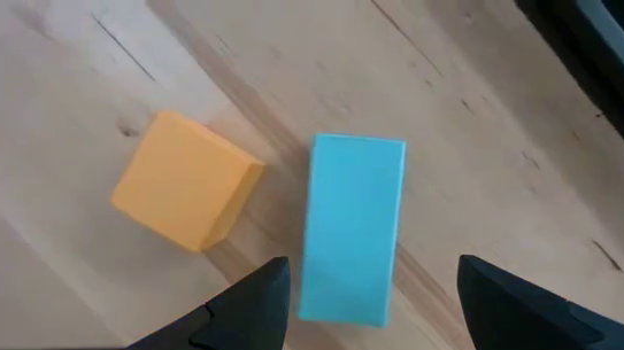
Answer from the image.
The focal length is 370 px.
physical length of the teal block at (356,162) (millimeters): 58
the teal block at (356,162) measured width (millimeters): 28
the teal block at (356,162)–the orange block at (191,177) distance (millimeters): 48
